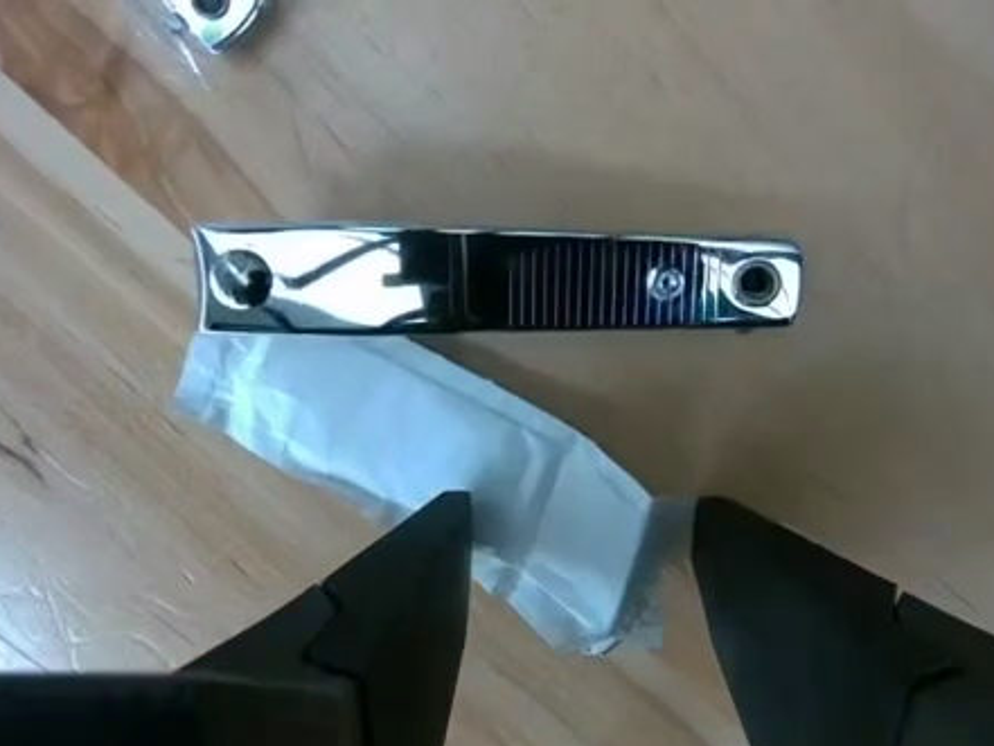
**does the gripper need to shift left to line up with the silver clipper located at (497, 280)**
yes

